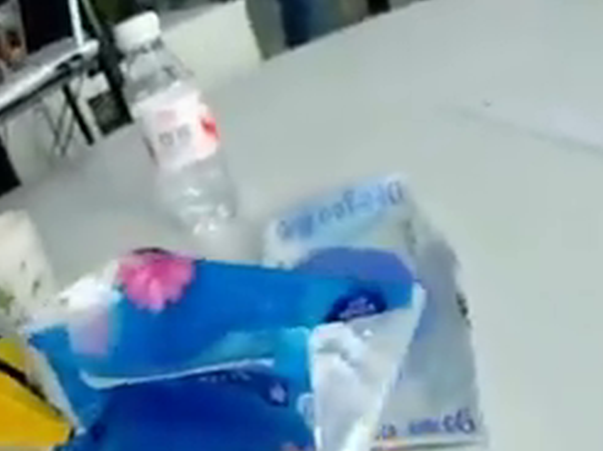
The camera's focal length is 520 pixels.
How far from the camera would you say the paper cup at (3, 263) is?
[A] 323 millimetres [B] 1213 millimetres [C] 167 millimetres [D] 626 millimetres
A

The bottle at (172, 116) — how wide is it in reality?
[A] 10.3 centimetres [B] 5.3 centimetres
B

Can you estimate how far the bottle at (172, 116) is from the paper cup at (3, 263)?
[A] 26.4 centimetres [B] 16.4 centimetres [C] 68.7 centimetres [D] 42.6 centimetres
B

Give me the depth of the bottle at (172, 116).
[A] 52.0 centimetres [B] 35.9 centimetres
B

